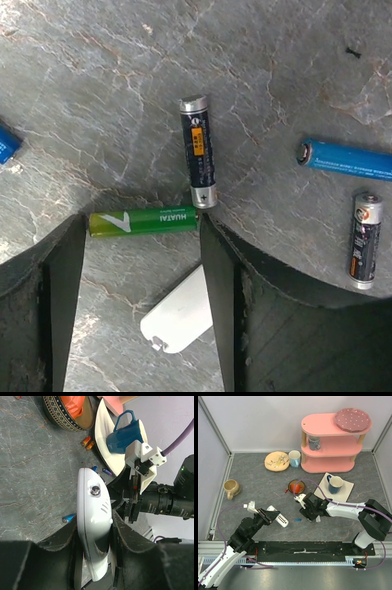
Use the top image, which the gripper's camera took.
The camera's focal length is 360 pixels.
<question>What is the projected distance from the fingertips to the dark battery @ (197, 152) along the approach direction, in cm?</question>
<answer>0.9 cm.</answer>
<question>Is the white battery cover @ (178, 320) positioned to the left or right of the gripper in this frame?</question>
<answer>Right.</answer>
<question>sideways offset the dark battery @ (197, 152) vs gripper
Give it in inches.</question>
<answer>0.8 in to the right.</answer>
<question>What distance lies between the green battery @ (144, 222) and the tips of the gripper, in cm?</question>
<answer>0.5 cm.</answer>
